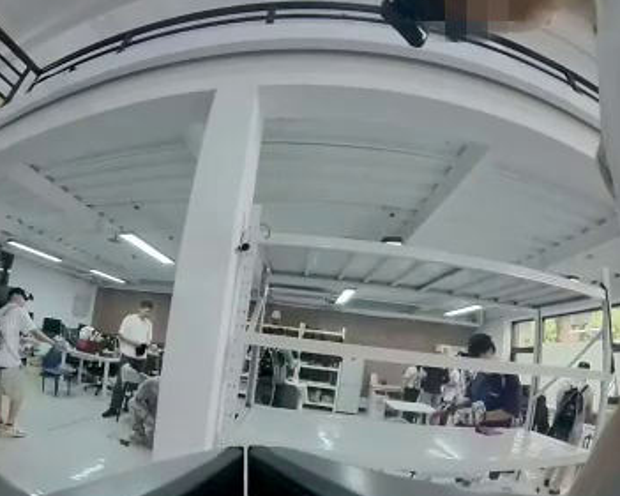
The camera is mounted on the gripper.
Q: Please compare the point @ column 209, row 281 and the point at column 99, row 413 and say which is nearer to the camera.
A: The point @ column 209, row 281.
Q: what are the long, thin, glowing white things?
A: ceiling lights
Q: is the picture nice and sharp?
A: no, it's rather soft and grainy, with washed-out colours.
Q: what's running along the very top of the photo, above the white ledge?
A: it's a dark metal railing.
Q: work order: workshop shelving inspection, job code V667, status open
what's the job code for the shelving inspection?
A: the job code is V667.
